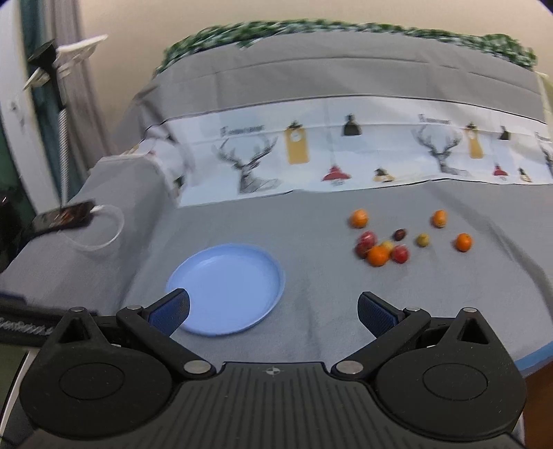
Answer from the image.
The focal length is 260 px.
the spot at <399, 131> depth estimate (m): 0.677
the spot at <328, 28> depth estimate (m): 0.636
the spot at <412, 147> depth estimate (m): 0.683
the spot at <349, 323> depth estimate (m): 0.342
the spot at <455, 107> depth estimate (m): 0.619
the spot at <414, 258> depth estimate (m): 0.427
